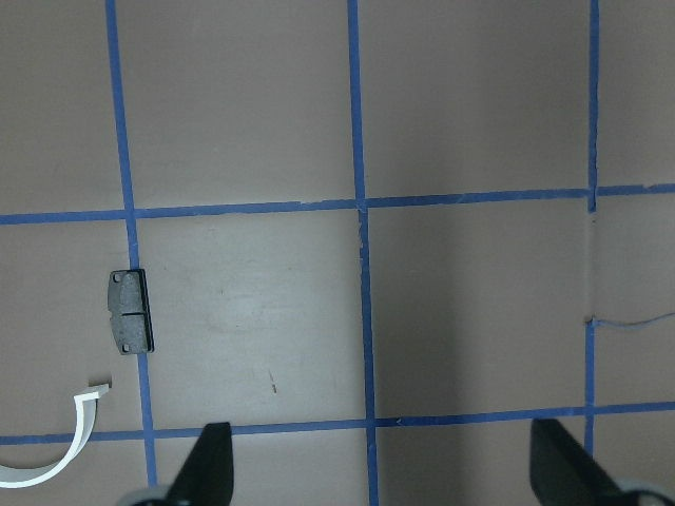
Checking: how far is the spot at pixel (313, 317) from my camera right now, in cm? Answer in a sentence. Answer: The camera depth at the spot at pixel (313, 317) is 52.0 centimeters.
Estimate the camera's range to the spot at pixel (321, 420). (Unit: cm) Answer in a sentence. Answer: The estimated depth of the spot at pixel (321, 420) from the camera is 53.2 centimeters.
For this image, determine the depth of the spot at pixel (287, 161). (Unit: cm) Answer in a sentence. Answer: The spot at pixel (287, 161) appears at a camera distance of 50.2 centimeters.
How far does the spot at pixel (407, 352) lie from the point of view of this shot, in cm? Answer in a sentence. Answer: The spot at pixel (407, 352) lies at roughly 52.6 centimeters from the camera.
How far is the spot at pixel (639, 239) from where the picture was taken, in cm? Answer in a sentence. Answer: Seen from the camera, the spot at pixel (639, 239) lies at a depth of 51.9 centimeters.
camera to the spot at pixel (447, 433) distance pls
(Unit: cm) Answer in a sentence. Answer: From the lens, the spot at pixel (447, 433) is about 53.7 centimeters away.
